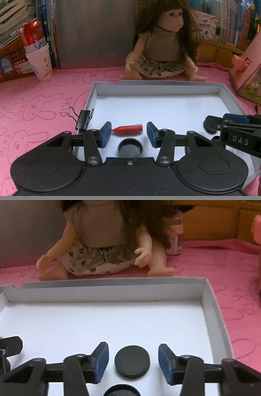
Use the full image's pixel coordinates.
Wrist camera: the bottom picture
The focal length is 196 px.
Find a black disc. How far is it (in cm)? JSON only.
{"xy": [132, 361], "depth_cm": 17.3}
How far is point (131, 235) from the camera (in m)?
0.274
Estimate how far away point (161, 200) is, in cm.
27.0
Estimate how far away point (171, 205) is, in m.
0.292
